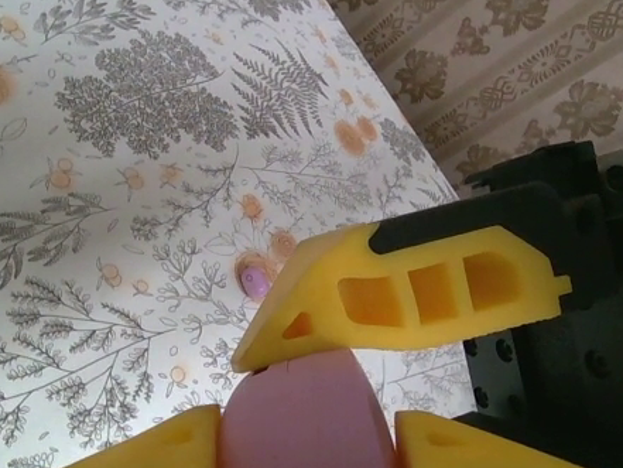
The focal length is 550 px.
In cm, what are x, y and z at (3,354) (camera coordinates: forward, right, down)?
(25.4, -14.4, 5.6)

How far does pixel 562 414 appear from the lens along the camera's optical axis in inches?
5.44

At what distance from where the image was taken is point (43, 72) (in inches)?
13.17

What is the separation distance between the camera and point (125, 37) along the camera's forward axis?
0.395m

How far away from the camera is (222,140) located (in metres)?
0.419

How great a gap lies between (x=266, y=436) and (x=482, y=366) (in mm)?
101

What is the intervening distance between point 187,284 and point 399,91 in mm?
466

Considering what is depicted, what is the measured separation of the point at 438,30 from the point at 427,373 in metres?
0.410

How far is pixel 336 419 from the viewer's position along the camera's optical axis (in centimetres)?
7.7

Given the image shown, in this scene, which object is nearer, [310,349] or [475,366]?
[310,349]

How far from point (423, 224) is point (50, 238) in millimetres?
249

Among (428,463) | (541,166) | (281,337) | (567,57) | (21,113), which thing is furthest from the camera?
(567,57)

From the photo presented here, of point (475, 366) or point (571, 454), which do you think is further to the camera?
point (475, 366)

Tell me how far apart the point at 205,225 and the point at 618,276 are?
29.0 centimetres

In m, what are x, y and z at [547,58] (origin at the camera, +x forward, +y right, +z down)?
(0.610, 0.261, -0.194)

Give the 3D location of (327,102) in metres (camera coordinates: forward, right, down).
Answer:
(0.545, 0.015, -0.130)

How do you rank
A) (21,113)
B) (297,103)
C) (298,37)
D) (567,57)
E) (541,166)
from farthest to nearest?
(567,57)
(298,37)
(297,103)
(21,113)
(541,166)

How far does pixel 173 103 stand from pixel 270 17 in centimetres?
19.5

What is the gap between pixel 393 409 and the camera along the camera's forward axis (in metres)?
0.419

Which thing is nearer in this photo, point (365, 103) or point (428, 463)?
point (428, 463)

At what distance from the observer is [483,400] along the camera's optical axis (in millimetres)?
166

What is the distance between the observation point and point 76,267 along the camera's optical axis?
0.297 meters

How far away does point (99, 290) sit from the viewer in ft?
0.984
